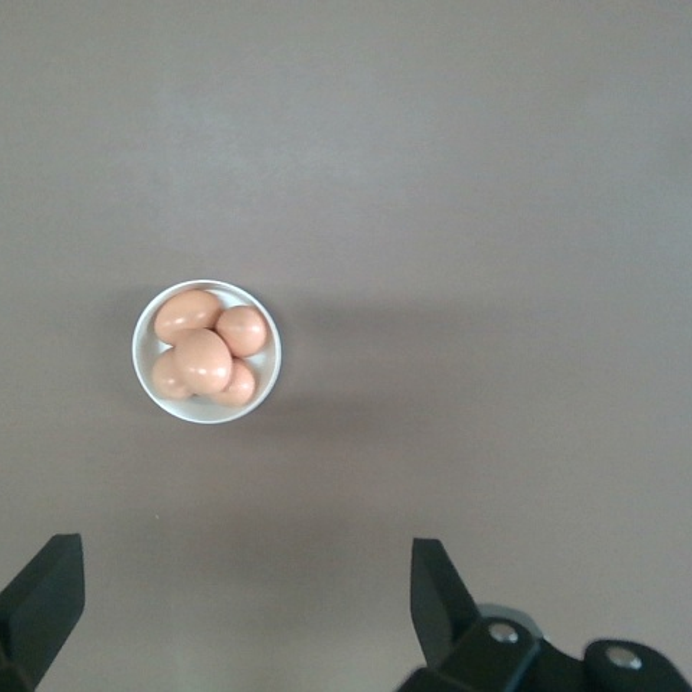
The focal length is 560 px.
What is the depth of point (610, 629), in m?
0.56
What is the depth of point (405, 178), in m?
0.47
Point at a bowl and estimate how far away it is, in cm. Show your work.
Pixel: (195, 410)
Endpoints: (131, 351), (280, 351)
Apparent span = 280 − 131 = 149 px
True span ≈ 12.2 cm
Depth = focal length × true span / apparent span = 560 × 12.2 / 149 = 45.9 cm
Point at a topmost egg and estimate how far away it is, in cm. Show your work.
Pixel: (186, 310)
Endpoints: (154, 329), (218, 300)
Apparent span = √((218 − 154)² + (329 − 300)²) = 70 px
True span ≈ 5.7 cm
Depth = focal length × true span / apparent span = 560 × 5.7 / 70 = 45.6 cm
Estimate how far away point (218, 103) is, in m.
0.45
